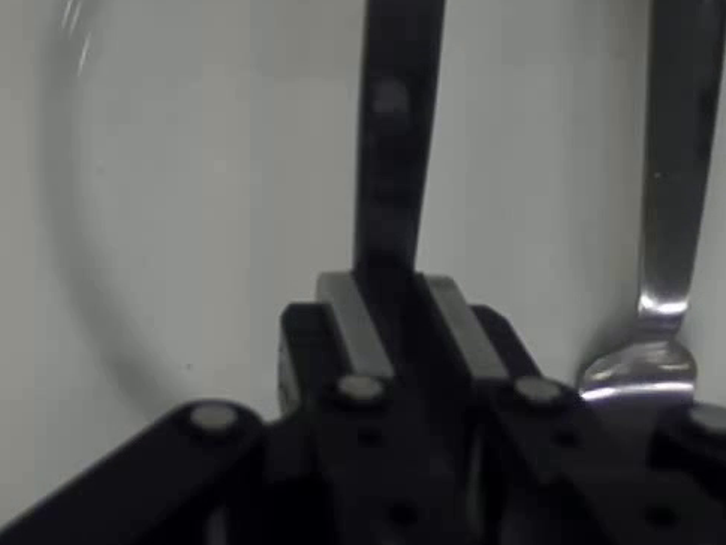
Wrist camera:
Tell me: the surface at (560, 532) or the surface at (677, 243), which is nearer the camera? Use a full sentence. Depth-wise, of the surface at (560, 532) and the surface at (677, 243), the nearer is the surface at (560, 532).
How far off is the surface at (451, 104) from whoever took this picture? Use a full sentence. The depth of the surface at (451, 104) is 20.8 centimeters.
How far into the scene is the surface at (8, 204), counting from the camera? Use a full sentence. The distance between the camera and the surface at (8, 204) comes out to 19.8 centimeters.
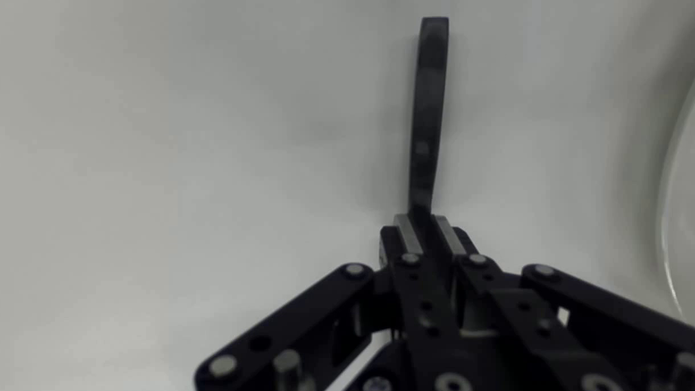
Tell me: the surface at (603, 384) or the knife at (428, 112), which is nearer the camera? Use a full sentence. Depth-wise, of the surface at (603, 384) and the knife at (428, 112), the nearer is the surface at (603, 384).
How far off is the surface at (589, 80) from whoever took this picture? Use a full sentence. The depth of the surface at (589, 80) is 15.4 centimeters.
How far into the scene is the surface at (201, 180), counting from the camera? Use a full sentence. The distance between the camera and the surface at (201, 180) comes out to 16.5 centimeters.
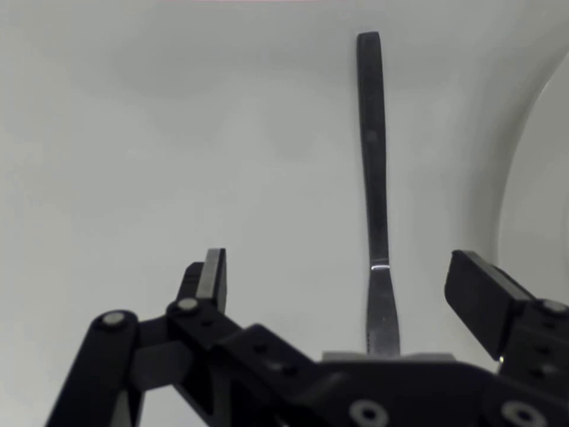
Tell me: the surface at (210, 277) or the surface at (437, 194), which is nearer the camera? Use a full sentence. Depth-wise, of the surface at (210, 277) and the surface at (437, 194), the nearer is the surface at (210, 277).
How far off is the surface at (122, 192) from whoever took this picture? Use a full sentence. The depth of the surface at (122, 192) is 19.4 centimeters.
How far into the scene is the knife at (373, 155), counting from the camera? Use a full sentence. The distance between the camera and the knife at (373, 155) comes out to 20.0 centimeters.
